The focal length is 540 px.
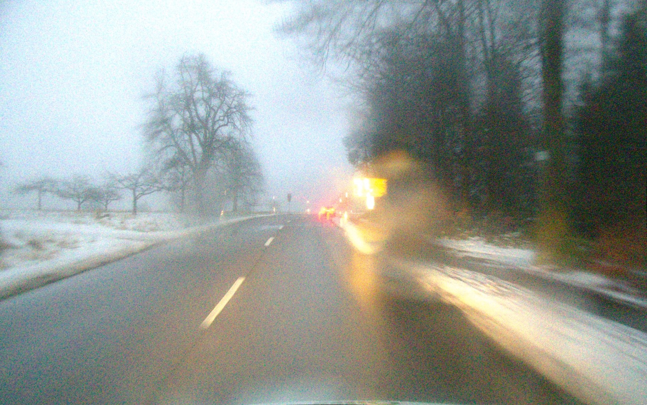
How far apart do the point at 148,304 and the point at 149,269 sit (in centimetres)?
458

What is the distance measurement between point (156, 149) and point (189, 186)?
315 inches

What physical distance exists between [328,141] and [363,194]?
6194 millimetres

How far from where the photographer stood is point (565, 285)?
10.6 metres

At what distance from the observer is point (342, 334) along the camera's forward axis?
20.9 ft

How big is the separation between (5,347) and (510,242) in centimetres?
1888

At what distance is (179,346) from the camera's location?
5.84 metres

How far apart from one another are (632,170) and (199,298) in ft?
27.2

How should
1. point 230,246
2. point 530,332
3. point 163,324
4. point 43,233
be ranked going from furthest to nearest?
point 43,233
point 230,246
point 163,324
point 530,332

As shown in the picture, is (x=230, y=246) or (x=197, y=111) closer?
(x=230, y=246)

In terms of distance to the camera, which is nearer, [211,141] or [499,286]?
[499,286]

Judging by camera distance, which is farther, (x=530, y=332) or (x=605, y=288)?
(x=605, y=288)

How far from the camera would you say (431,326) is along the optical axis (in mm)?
6722

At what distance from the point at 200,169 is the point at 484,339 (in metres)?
50.3

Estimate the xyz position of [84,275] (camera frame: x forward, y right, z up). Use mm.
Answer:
(11635, -5232, -1553)

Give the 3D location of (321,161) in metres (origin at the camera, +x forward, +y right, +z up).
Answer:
(54.72, -0.72, 3.59)

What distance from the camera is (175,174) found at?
146ft

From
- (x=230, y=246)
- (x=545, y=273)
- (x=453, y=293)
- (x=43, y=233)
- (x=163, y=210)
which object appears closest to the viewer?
(x=453, y=293)

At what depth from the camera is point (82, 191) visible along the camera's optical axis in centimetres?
6732

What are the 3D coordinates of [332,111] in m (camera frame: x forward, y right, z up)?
(46.62, 0.34, 7.14)

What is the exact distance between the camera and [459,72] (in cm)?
2242

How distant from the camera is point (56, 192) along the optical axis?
187 feet

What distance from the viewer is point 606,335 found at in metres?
5.92
